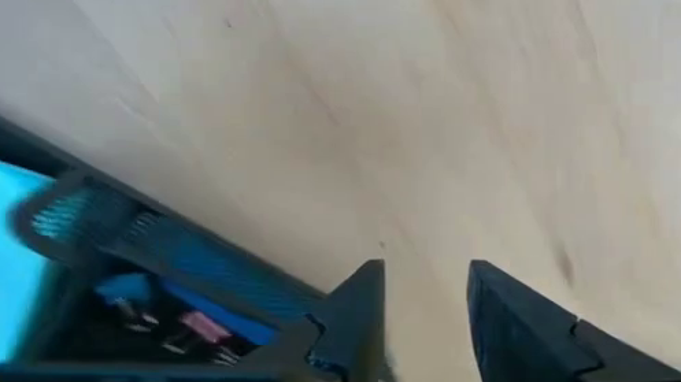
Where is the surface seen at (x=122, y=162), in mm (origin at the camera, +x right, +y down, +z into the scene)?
(-74, -10, 159)

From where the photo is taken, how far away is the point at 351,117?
16.0 cm

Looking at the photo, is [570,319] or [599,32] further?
[599,32]

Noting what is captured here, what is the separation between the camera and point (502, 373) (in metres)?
0.079

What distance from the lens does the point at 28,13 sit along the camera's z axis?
0.145 m

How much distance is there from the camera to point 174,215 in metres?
0.164

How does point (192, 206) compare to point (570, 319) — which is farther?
point (192, 206)

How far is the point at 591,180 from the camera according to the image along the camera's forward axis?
0.568ft

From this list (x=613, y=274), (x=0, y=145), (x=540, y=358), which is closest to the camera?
(x=540, y=358)

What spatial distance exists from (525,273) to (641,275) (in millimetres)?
58

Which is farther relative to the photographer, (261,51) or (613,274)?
(613,274)

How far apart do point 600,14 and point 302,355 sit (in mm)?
162

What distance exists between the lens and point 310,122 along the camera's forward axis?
0.523 ft

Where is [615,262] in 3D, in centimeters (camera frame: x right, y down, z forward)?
(12.3, 3.2, 18.6)

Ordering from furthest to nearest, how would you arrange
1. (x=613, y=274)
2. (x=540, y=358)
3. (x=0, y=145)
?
(x=613, y=274), (x=0, y=145), (x=540, y=358)

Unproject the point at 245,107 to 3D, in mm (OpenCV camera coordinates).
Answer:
(-32, -29, 156)

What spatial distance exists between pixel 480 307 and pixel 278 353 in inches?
1.90

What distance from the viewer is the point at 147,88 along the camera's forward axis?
0.501 ft

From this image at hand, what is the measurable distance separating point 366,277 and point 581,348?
43 mm

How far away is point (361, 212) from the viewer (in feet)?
0.559

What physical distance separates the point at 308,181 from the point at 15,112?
0.316ft

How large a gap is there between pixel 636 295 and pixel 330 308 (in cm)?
18.3

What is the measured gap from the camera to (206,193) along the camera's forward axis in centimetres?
16.4
